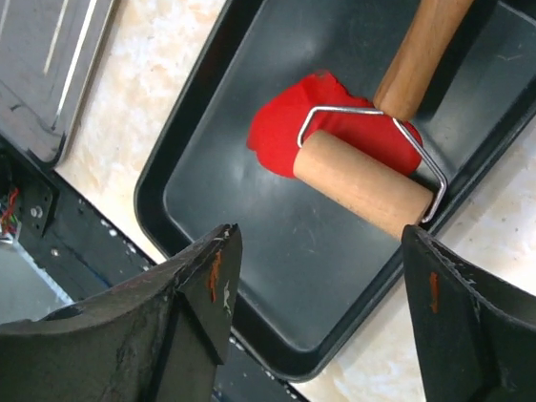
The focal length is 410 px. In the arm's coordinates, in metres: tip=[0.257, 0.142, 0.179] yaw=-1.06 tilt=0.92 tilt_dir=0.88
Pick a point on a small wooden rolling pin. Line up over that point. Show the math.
Small wooden rolling pin: pixel (359, 182)
Going straight down, the gripper lands at: (409, 202)
Gap right in the picture ~ -0.033 m
Gap up in the picture ~ 0.012 m
Picture right, in the arm's axes = (cos(yaw), sin(yaw)) = (cos(-1.06), sin(-1.06)) = (0.489, -0.872)
Picture up, in the arm's axes = (-sin(yaw), cos(yaw)) = (0.872, 0.489)
Move = gap right * picture right + gap up * picture up = -0.033 * (0.489, -0.872) + 0.012 * (0.872, 0.489) = (-0.006, 0.035) m
Target = tip + move = (0.257, 0.142) + (-0.006, 0.035) = (0.251, 0.177) m
Length of the move = sqrt((-0.006)**2 + 0.035**2) = 0.036 m
Lined up already (within 0.02 m)? 0.036 >= 0.02, so no
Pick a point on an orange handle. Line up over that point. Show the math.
Orange handle: pixel (396, 103)
Going straight down, the gripper lands at: (409, 202)
Gap right in the picture ~ -0.005 m
Gap up in the picture ~ 0.062 m
Picture right, in the arm's axes = (cos(yaw), sin(yaw)) = (cos(-1.06), sin(-1.06)) = (0.489, -0.872)
Picture up, in the arm's axes = (-sin(yaw), cos(yaw)) = (0.872, 0.489)
Move = gap right * picture right + gap up * picture up = -0.005 * (0.489, -0.872) + 0.062 * (0.872, 0.489) = (0.052, 0.035) m
Target = tip + move = (0.257, 0.142) + (0.052, 0.035) = (0.309, 0.177) m
Length of the move = sqrt(0.052**2 + 0.035**2) = 0.063 m
Lined up already (within 0.02 m)? 0.063 >= 0.02, so no
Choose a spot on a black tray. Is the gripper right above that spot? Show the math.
Black tray: pixel (319, 8)
Going straight down, the gripper lands at: (409, 202)
Gap right in the picture ~ -0.079 m
Gap up in the picture ~ 0.147 m
Picture right, in the arm's axes = (cos(yaw), sin(yaw)) = (cos(-1.06), sin(-1.06)) = (0.489, -0.872)
Picture up, in the arm's axes = (-sin(yaw), cos(yaw)) = (0.872, 0.489)
Move = gap right * picture right + gap up * picture up = -0.079 * (0.489, -0.872) + 0.147 * (0.872, 0.489) = (0.090, 0.141) m
Target = tip + move = (0.257, 0.142) + (0.090, 0.141) = (0.347, 0.283) m
Length of the move = sqrt(0.090**2 + 0.141**2) = 0.167 m
Lined up (within 0.02 m)? 0.167 >= 0.02, so no
